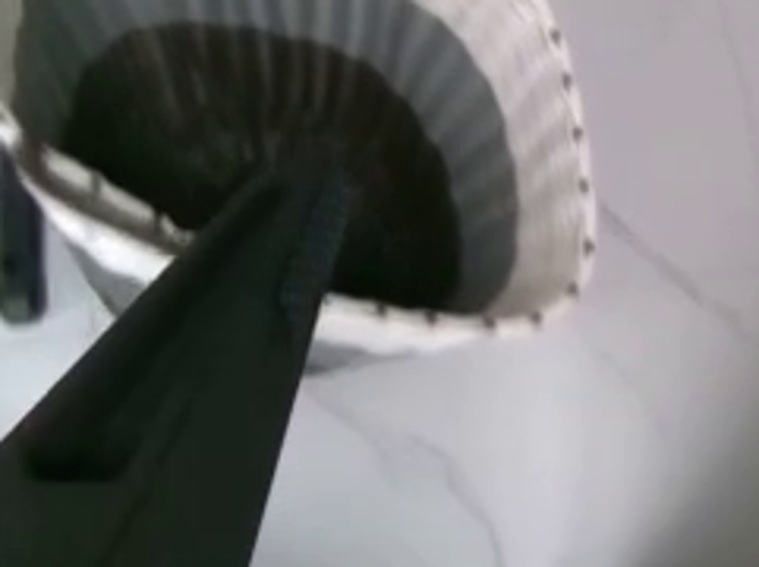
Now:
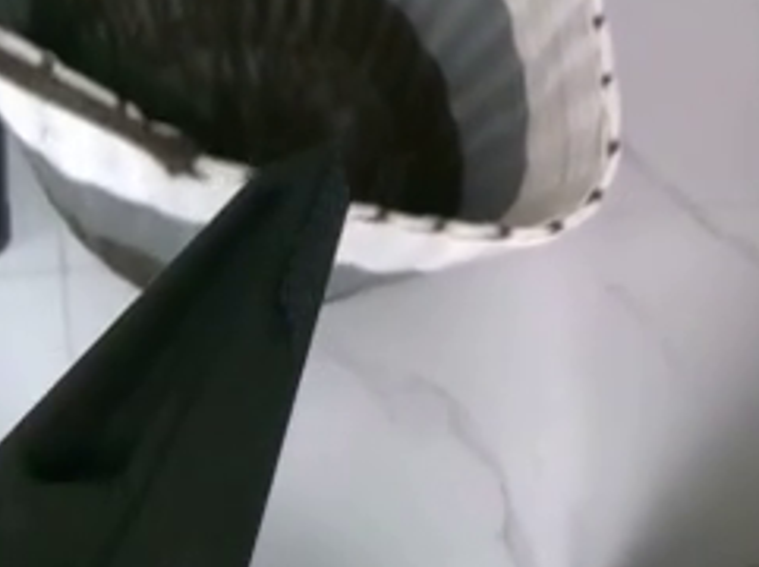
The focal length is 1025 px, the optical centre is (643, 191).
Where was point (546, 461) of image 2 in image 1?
[535, 516]
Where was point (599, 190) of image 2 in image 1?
[576, 285]
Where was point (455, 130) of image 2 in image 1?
[454, 212]
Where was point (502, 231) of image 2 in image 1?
[487, 322]
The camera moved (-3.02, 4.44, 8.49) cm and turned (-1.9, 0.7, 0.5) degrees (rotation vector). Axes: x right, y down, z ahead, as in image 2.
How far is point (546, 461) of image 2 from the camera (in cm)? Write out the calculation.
In image 1: (535, 516)
Lens distortion: small
Without the rotation = (535, 516) rotated by (1.9, -0.7, -0.5) degrees = (526, 480)
Shift in x = 526 - 546 = -20 px
Pixels from centre = 526 - 643 = -117 px
Depth = (focal length * move right - pixels from centre * move ahead) / shift = (1025 * (-3.02) - (-117) * 8.49) / (-20) = (-3095.5 - (-993.33)) / (-20) = -2102.17 / (-20) = 105.1 cm
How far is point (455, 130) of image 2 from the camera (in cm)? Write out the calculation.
In image 1: (454, 212)
Lens distortion: small
Without the rotation = (454, 212) rotated by (1.9, -0.7, -0.5) degrees = (441, 180)
Shift in y = 180 - 130 = 50 px
Pixels from centre = 180 - 191 = -11 px
Depth = (focal length * move down - pixels from centre * move ahead) / shift = (1025 * 4.44 - (-11) * 8.49) / 50 = (4551 - (-93.39)) / 50 = 4644.39 / 50 = 92.9 cm
